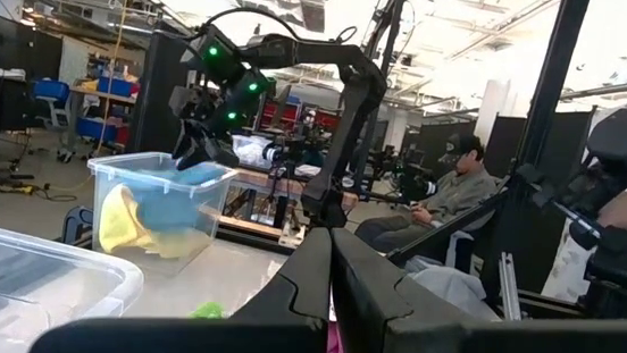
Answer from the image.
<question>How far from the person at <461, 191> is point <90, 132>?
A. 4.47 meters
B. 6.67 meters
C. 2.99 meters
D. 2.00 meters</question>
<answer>A</answer>
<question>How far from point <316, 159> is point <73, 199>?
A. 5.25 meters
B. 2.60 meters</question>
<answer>B</answer>
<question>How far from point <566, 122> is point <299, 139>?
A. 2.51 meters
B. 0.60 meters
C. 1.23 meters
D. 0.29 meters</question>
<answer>A</answer>
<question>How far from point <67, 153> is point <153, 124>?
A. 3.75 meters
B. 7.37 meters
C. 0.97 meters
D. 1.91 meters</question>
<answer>D</answer>
